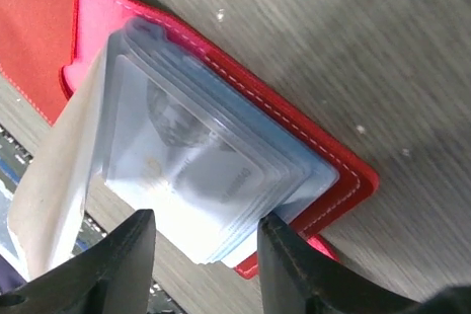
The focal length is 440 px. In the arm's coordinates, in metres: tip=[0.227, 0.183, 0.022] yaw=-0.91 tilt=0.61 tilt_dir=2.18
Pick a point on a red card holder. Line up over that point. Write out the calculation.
Red card holder: at (52, 8)
Spot straight below the gripper: (203, 219)
Offset right in the image ≈ -0.072 m
Offset up in the image ≈ 0.049 m
Image right, in the arm's axes = (cos(yaw), sin(yaw)) = (cos(-0.91), sin(-0.91)) = (0.614, -0.790)
Image up, in the arm's axes = (-sin(yaw), cos(yaw)) = (0.790, 0.614)
Move = offset right × image right + offset up × image up = -0.072 × (0.614, -0.790) + 0.049 × (0.790, 0.614) = (-0.005, 0.087) m
Target = tip + move = (0.227, 0.183) + (-0.005, 0.087) = (0.222, 0.270) m
Length of the move = √((-0.005)² + 0.087²) = 0.087 m
Lined up before the move (within 0.02 m)? 0.087 ≥ 0.02, so no
